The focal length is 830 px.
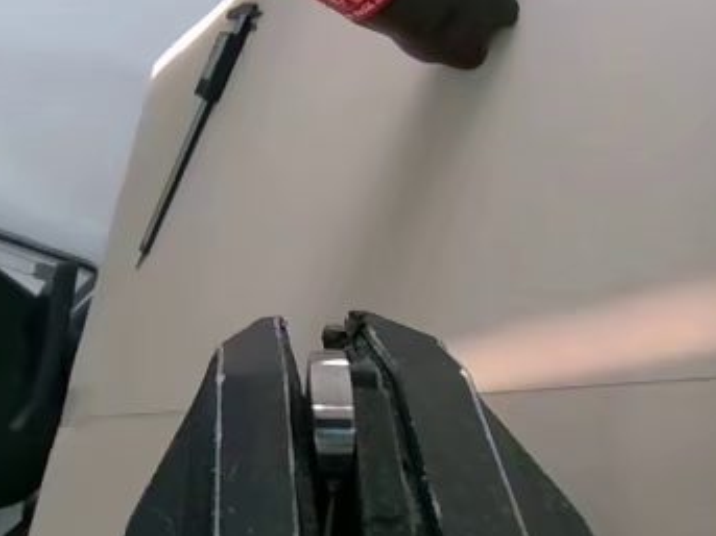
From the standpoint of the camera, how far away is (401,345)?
85 mm

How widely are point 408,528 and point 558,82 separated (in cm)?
32.7

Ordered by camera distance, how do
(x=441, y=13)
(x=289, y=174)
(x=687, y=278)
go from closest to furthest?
(x=687, y=278) < (x=441, y=13) < (x=289, y=174)

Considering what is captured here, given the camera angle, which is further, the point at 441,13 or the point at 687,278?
the point at 441,13

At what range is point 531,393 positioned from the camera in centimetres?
31.7

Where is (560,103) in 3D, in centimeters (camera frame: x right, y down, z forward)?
(8.3, -6.9, 36.0)

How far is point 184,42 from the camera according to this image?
79.2 cm

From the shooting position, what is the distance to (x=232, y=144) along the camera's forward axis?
62.1 cm

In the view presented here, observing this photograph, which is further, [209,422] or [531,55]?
[531,55]

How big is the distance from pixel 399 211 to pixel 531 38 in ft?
0.33

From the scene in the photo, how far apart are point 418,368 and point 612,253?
244 millimetres

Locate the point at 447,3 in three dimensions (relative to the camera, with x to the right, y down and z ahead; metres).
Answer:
(0.039, -0.118, 0.376)

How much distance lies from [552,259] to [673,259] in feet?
0.17

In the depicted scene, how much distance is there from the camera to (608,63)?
346 millimetres

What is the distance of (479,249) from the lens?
36.8 centimetres

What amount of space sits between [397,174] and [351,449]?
0.37m

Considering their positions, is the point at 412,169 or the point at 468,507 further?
the point at 412,169

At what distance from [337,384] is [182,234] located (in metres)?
0.59

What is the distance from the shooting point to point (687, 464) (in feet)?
0.85

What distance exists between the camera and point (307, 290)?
464 millimetres

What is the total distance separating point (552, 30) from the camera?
0.38m

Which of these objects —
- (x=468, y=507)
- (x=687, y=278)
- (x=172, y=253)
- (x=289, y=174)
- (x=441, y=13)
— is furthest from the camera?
(x=172, y=253)

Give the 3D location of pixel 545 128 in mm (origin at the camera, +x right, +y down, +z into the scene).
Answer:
(77, -59, 362)
